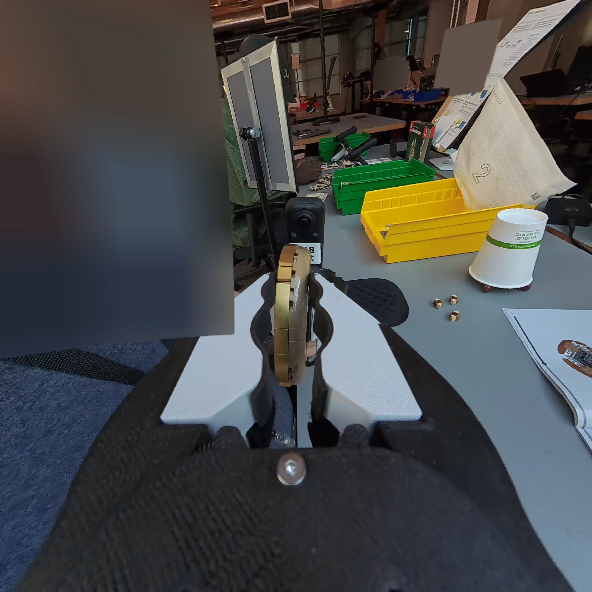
The scene depth at point (406, 100) is 3.747m.
Of point (524, 363) and point (62, 481), the more remote from the camera is point (524, 363).
In the real scene, point (406, 100) and point (240, 119) are separated by 4.305m, point to point.
Looking at point (213, 390) and point (240, 119), the camera sits closer to point (213, 390).
The camera sees point (361, 242) at a depth of 0.661m.
Relative to the camera, point (424, 384) sits at a depth of 0.072m.
The Euclidean distance from point (213, 390) to point (361, 242) measures 0.646m.
The direct distance between point (524, 363) and point (424, 384) works out to 0.381m.
